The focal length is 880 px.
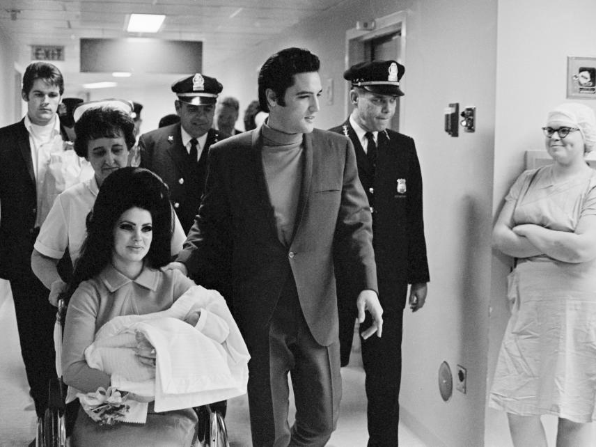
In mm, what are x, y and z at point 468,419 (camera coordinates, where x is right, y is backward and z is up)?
(785, -4052, -901)

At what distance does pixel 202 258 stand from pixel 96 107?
64cm

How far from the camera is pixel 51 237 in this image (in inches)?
120

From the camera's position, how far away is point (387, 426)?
3885 mm

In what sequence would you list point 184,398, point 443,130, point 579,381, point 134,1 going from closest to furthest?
1. point 184,398
2. point 579,381
3. point 443,130
4. point 134,1

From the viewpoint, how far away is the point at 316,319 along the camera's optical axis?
2.95 m

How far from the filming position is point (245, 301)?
2.98 metres

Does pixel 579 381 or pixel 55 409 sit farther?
pixel 579 381

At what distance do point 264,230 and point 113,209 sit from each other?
0.55m

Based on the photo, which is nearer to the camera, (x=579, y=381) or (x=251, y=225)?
(x=251, y=225)

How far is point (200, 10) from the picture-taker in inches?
275

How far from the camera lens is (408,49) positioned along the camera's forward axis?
4861 millimetres

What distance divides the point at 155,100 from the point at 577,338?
15.1 m

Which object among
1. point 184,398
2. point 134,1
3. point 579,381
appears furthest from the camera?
point 134,1

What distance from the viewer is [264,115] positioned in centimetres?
787

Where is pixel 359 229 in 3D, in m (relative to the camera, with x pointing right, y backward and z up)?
(0.21, -3.03, -0.02)

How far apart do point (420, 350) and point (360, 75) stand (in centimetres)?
164

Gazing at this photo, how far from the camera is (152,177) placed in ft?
8.69

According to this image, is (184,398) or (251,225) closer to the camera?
(184,398)

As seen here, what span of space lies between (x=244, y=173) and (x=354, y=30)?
3121 millimetres

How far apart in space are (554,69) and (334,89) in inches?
113

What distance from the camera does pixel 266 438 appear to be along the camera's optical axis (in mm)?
2991

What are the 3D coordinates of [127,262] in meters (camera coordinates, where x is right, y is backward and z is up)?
(-0.51, -2.65, -0.12)
